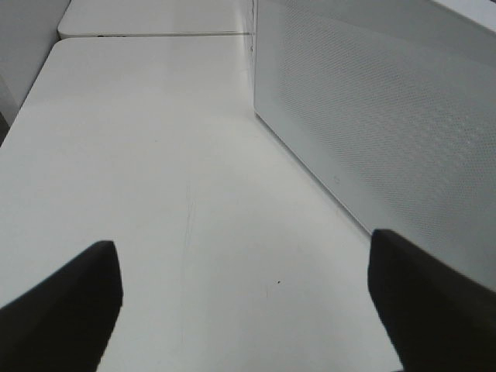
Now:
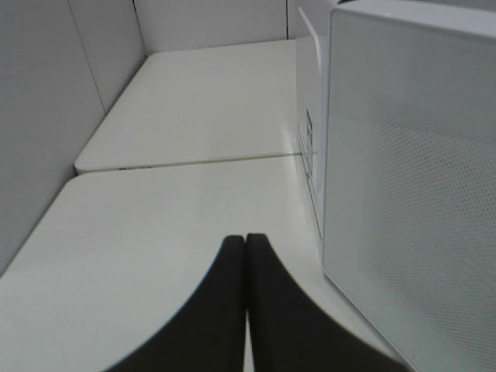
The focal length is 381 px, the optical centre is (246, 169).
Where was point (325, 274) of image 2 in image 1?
[255, 113]
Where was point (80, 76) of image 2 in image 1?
out of view
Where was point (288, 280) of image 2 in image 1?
on the gripper
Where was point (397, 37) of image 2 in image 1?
out of view
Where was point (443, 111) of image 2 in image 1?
out of view
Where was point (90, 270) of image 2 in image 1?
[87, 107]
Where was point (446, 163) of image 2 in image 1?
[313, 23]
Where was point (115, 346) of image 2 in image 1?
[114, 148]
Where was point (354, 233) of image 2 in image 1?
[271, 78]
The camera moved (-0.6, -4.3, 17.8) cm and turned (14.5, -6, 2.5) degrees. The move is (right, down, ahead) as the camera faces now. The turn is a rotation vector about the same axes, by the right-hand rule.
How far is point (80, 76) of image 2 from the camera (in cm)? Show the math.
Same point in image 1: out of view, so can't triangulate
Depth by eye ≈ 64.0 cm
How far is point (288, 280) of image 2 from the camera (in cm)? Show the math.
Same point in image 1: it moves with the camera, so can't triangulate
Depth by eye ≈ 8.9 cm
